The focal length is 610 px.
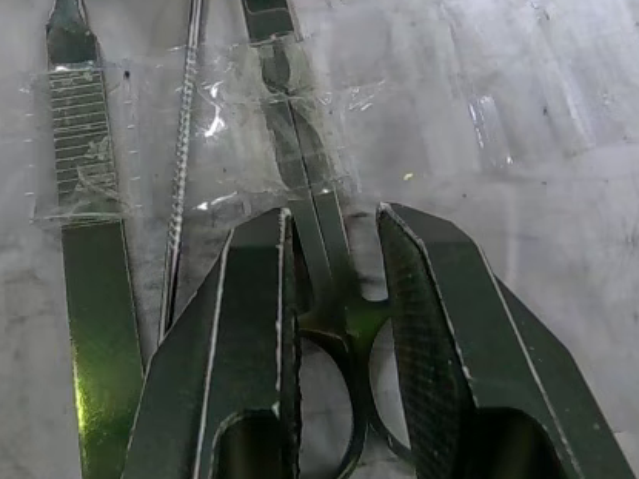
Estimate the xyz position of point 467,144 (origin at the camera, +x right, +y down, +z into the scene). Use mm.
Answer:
(28, -18, 114)

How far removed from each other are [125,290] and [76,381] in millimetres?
16

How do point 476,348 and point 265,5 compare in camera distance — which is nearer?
point 476,348

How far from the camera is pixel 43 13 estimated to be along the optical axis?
0.117 meters

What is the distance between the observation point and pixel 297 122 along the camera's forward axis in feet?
0.368

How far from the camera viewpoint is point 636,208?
115mm

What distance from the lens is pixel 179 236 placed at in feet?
0.341

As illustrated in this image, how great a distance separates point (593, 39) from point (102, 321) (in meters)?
0.109

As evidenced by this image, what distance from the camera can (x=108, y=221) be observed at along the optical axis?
10.4 centimetres

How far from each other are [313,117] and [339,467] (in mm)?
61

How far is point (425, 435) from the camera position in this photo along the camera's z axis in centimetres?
7.7

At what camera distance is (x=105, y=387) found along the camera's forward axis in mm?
94

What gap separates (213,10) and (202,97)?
0.073 ft

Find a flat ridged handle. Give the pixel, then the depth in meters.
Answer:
(80, 130), 0.110 meters

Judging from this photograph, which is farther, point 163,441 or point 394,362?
point 394,362

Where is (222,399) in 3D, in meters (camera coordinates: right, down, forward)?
(-0.010, 0.016, 0.061)

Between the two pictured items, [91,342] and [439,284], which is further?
[91,342]

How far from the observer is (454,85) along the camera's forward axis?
4.63 inches
